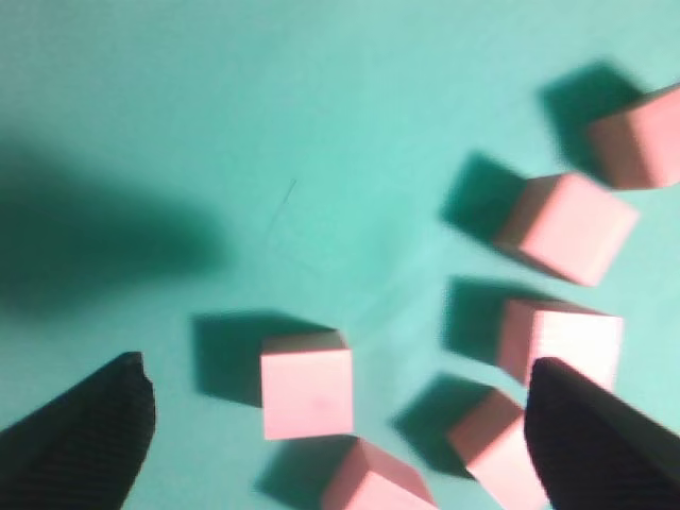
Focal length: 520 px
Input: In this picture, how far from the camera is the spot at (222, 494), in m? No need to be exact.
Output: 0.21 m
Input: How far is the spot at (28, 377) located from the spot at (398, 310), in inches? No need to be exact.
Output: 6 in
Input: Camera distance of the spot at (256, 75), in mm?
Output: 197 mm
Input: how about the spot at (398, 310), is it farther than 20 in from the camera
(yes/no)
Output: No
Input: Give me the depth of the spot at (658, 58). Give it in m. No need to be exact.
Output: 0.21 m
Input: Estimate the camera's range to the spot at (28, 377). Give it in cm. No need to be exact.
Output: 20 cm
